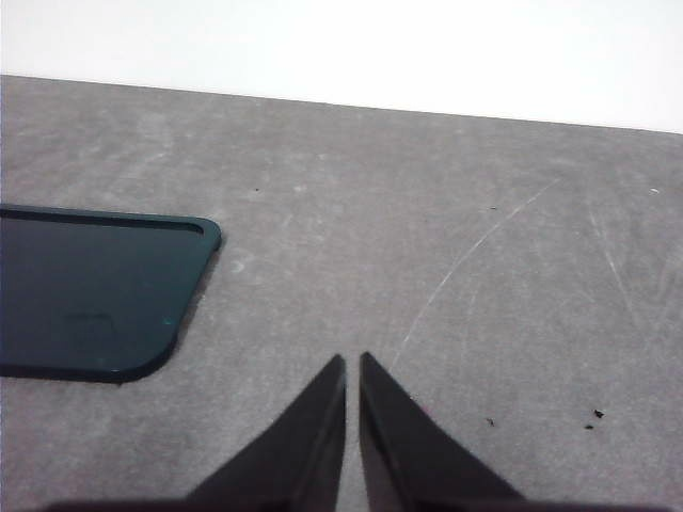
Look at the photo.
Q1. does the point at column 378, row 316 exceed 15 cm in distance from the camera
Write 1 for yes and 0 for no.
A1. 1

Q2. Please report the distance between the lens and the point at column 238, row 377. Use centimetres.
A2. 26.3

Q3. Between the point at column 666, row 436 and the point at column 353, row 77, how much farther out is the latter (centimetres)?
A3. 42.0

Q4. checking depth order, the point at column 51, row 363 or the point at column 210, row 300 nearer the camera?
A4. point at column 51, row 363

